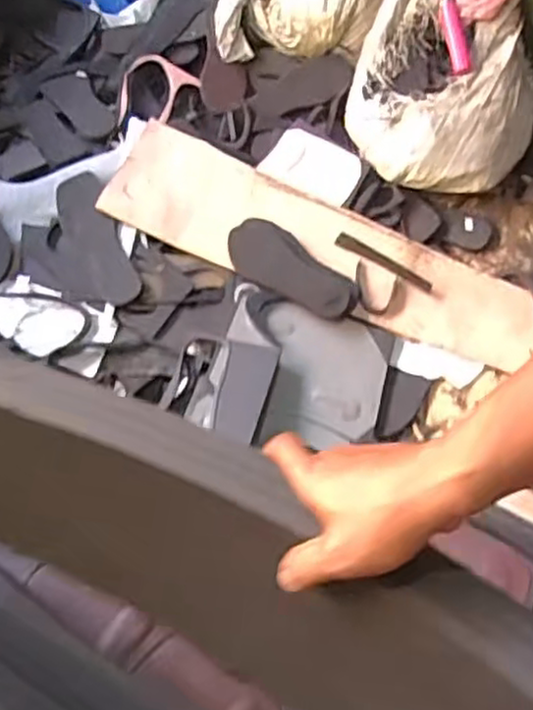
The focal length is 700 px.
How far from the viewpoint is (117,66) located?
1.240 meters

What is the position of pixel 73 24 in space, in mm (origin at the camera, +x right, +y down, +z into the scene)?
(-370, -627, 1239)

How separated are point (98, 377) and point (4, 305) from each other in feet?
0.609

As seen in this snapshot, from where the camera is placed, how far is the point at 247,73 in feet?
4.222

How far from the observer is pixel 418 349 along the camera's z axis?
45.48 inches

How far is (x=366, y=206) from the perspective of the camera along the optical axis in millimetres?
1221

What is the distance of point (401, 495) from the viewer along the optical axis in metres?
0.421

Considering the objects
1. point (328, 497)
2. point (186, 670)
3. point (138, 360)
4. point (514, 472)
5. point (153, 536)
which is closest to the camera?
point (514, 472)

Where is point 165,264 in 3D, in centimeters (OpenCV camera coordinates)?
(-16.7, -15.4, 115.8)

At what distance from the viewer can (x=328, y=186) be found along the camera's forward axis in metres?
1.225

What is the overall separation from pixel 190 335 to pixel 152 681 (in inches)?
17.78

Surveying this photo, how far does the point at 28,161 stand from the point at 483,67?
0.838 m

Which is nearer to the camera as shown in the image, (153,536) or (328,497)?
(328,497)

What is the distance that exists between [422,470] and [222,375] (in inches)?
27.46

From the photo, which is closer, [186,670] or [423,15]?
[186,670]

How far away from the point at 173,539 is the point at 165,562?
0.062 ft

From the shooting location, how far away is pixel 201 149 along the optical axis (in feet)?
3.980

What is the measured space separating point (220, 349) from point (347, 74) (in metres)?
0.604

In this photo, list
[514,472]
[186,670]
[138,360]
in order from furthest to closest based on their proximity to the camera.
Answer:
[138,360], [186,670], [514,472]

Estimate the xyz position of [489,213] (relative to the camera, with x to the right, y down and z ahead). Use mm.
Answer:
(409, -261, 1253)

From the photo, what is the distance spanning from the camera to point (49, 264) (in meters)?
1.142

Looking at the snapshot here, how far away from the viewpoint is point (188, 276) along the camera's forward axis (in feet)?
3.795

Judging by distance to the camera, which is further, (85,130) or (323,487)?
(85,130)
